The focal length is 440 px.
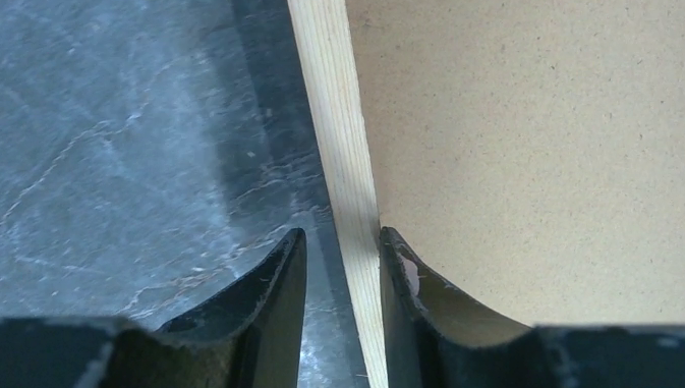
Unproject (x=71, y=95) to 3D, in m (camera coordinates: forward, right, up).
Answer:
(0.131, -0.081, 0.030)

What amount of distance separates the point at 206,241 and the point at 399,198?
7.2cm

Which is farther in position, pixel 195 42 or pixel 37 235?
pixel 37 235

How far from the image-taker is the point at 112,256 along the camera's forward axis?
15.8 cm

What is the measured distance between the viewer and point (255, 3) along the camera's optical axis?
127 mm

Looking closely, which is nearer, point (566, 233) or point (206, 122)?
point (206, 122)

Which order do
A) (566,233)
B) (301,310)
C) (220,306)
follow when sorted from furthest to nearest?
(566,233) > (301,310) > (220,306)

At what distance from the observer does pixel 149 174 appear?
0.146 m

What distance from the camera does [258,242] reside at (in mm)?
165

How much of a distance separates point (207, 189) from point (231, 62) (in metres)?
0.045

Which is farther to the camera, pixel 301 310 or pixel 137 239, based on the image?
pixel 137 239

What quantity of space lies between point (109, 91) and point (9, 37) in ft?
0.092

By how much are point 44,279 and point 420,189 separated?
0.457 feet

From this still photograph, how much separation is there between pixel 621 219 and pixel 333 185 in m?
0.121

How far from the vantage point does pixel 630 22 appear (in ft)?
0.463

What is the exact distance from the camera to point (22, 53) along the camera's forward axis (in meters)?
0.124

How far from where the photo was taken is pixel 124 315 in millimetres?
171

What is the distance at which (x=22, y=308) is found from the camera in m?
0.163

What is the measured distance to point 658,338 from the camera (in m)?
0.033

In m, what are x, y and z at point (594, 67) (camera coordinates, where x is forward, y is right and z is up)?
(0.146, 0.086, 0.043)

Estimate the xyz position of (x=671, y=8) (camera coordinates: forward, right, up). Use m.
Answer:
(0.141, 0.108, 0.061)

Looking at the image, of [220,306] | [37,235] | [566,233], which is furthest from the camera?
[566,233]

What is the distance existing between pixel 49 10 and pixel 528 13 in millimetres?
141
